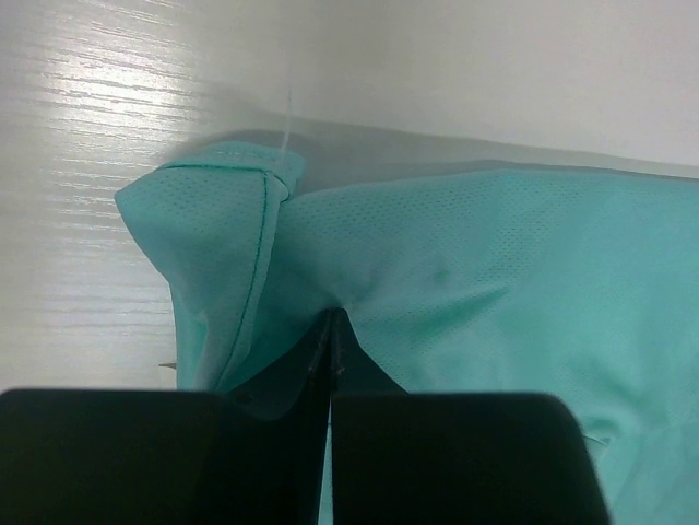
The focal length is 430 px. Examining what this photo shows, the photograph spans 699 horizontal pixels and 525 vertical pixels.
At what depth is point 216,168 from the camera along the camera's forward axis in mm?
116

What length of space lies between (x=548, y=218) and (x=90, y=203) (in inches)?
5.78

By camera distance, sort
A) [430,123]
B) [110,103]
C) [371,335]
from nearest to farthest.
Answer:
[110,103] → [430,123] → [371,335]

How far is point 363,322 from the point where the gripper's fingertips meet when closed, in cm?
1.1

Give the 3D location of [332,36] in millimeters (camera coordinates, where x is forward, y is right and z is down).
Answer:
(114, -5, -62)

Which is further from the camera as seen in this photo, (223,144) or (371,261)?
(371,261)

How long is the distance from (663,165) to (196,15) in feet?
0.55

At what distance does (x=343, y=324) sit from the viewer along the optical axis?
0.13m

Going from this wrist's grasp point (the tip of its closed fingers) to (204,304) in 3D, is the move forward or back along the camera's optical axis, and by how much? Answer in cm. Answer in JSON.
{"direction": "back", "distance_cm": 2.4}

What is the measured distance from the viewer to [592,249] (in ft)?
0.54

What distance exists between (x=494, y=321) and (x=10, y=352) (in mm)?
164

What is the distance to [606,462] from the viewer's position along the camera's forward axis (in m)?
0.23

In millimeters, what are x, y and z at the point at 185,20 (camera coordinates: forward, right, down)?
(105, -41, -61)

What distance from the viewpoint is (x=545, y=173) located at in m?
0.14

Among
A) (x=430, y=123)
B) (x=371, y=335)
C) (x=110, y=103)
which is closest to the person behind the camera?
(x=110, y=103)

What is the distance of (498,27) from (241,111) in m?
0.08

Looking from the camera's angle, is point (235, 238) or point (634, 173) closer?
point (235, 238)

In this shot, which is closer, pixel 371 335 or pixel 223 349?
pixel 223 349

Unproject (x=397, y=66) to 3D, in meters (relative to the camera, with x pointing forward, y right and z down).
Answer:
(0.122, 0.014, -0.057)

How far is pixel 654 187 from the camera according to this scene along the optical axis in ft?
0.52

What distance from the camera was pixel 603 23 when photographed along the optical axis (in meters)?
0.13

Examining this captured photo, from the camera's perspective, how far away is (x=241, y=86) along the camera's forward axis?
0.12 meters

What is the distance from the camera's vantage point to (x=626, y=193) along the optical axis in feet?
0.52

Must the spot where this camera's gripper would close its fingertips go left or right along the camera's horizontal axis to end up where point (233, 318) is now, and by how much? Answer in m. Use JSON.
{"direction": "left", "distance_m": 0.028}

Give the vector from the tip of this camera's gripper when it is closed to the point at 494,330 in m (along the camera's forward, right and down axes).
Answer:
(0.017, 0.062, 0.008)

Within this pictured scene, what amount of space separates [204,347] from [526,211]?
0.12 meters

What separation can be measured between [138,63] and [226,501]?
4.27 inches
